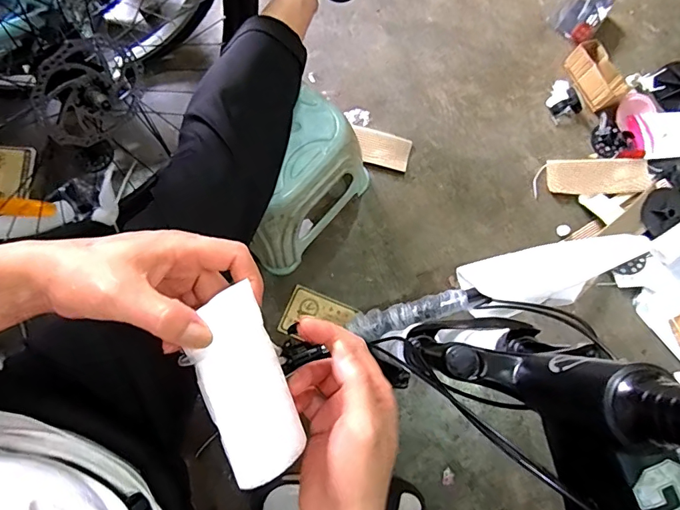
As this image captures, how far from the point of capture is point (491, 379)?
0.39 meters

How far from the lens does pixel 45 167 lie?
0.92 metres

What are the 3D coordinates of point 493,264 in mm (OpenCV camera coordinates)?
(251, 16, 745)

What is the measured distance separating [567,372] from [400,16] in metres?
0.94

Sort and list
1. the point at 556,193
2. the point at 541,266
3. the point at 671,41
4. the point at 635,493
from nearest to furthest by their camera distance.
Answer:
1. the point at 635,493
2. the point at 541,266
3. the point at 556,193
4. the point at 671,41

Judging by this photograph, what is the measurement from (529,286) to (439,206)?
0.28m

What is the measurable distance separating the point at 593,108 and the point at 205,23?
826 millimetres

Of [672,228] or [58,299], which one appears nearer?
[58,299]

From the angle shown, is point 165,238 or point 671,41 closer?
point 165,238

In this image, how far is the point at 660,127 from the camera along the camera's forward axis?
941 mm

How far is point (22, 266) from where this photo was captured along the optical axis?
0.29 meters

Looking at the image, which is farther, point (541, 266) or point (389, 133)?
point (389, 133)

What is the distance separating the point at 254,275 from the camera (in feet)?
1.07

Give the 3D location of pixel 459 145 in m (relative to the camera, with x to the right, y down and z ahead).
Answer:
(0.251, -0.228, 0.950)

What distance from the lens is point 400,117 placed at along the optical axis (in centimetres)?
95.9

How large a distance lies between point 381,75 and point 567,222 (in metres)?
0.50

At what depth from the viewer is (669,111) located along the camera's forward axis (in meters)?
0.95

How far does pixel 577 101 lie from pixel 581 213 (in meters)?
0.24

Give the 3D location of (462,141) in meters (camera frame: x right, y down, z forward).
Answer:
(0.257, -0.239, 0.952)

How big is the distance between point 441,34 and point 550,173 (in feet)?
1.30

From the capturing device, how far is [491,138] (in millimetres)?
956

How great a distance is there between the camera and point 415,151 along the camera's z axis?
944 mm

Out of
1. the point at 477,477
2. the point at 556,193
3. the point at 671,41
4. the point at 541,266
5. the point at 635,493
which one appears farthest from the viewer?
the point at 671,41
